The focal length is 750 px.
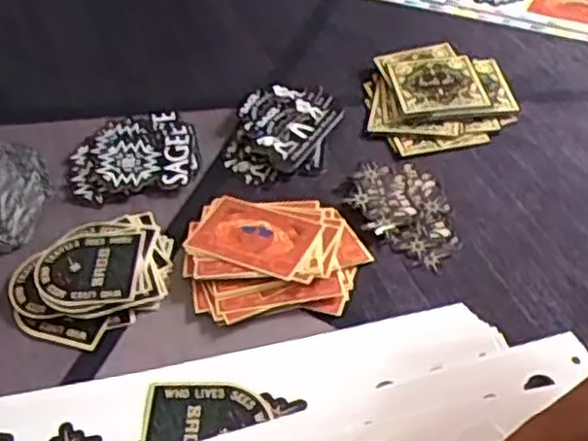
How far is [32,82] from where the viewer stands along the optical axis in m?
0.651

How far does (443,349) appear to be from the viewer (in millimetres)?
411

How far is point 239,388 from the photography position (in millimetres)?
397

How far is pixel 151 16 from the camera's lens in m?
0.724

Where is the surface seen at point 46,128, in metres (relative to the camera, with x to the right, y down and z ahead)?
(-0.197, -0.073, 0.588)

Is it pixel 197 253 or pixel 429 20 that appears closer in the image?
pixel 197 253

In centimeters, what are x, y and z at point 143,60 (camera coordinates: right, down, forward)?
(-14.3, -15.1, 70.5)

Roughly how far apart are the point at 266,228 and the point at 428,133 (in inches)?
5.98

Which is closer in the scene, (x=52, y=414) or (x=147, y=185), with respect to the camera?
(x=52, y=414)

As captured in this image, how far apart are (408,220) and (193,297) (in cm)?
15.1

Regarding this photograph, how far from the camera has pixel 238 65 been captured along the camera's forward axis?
658 mm

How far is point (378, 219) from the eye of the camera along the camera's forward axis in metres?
0.500

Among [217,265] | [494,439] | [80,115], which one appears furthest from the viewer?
[80,115]

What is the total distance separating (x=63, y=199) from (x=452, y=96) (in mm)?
303

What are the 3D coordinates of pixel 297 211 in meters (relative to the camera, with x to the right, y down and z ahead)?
(0.003, -0.006, 0.505)

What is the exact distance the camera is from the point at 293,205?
20.01 inches

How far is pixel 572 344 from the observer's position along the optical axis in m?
0.412

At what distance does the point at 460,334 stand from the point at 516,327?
51mm

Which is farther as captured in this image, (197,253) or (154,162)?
(154,162)

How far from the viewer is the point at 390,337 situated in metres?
0.424

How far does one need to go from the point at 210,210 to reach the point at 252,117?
0.333 ft

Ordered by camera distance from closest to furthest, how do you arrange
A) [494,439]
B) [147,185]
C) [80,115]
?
[494,439]
[147,185]
[80,115]

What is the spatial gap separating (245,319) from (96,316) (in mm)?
92
